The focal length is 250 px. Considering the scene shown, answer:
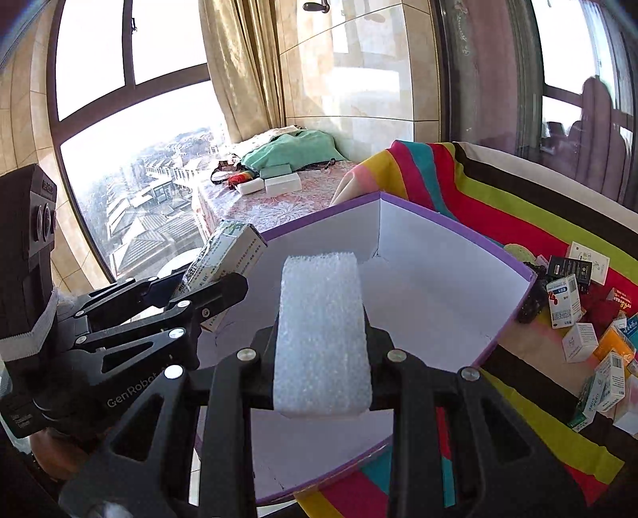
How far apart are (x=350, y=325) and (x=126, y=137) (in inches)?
48.78

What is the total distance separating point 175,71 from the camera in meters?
0.71

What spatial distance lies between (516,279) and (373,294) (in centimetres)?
18.8

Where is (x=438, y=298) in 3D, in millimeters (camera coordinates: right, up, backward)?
(155, -66, -297)

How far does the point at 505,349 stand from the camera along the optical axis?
0.22 meters

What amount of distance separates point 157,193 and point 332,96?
3.216 feet

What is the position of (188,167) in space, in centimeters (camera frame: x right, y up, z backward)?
(-65.2, 39.4, -103.0)

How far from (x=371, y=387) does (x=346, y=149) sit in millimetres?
740

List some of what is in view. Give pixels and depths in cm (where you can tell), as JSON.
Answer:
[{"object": "carton", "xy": [227, 251]}, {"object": "white foam block", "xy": [321, 303], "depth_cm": 9.2}, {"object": "striped cloth", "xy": [499, 207], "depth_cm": 39.9}, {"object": "purple box", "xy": [514, 265], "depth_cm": 18.4}]

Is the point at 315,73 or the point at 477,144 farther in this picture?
the point at 315,73

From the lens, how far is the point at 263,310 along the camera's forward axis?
1.009 feet

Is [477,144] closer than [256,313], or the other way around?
[256,313]

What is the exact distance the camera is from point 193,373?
0.231ft

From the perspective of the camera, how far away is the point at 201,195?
683 millimetres

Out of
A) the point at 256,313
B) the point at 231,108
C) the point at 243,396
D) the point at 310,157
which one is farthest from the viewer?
the point at 231,108

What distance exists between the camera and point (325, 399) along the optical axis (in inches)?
2.63

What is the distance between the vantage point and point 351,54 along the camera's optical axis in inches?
20.07

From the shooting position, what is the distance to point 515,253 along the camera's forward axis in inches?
13.48
